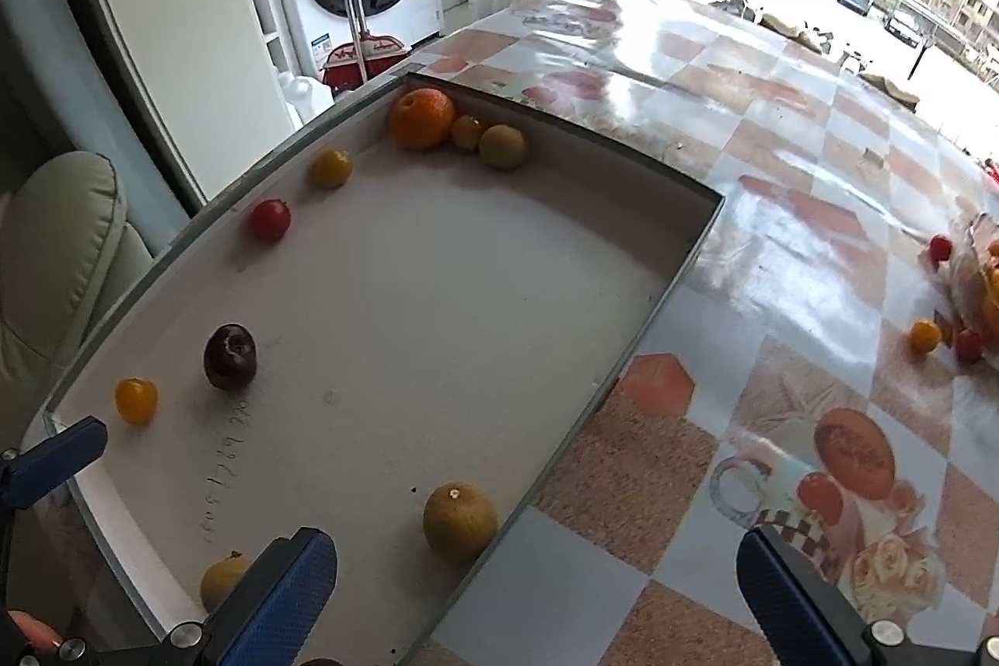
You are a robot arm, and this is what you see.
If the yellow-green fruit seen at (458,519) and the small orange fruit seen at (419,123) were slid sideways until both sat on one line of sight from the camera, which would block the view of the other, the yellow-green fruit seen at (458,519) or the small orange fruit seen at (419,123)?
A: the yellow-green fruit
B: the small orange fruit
A: the yellow-green fruit
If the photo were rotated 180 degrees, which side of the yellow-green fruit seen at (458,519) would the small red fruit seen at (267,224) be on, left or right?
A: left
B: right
B: right
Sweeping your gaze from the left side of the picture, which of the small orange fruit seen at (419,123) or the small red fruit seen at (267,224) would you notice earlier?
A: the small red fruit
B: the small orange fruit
A: the small red fruit
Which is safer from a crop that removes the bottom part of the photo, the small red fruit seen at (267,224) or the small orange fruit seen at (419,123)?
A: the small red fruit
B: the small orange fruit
B: the small orange fruit
